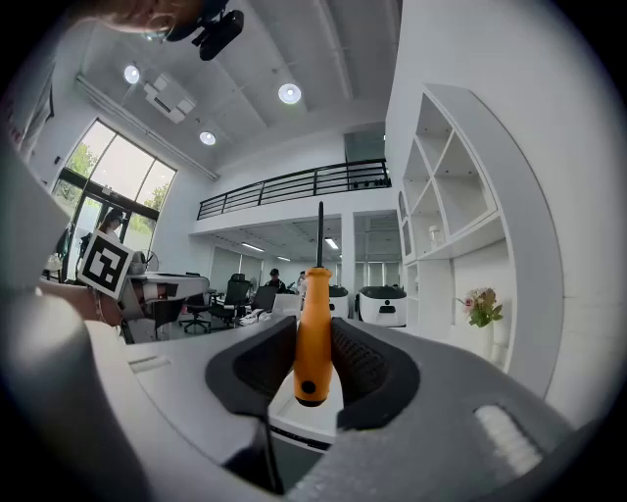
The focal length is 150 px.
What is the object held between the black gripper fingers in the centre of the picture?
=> A screwdriver.
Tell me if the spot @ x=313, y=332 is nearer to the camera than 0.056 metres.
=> no
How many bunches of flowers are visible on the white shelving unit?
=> There is one bunch of flowers on the shelving unit.
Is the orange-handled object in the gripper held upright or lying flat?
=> It is held upright.
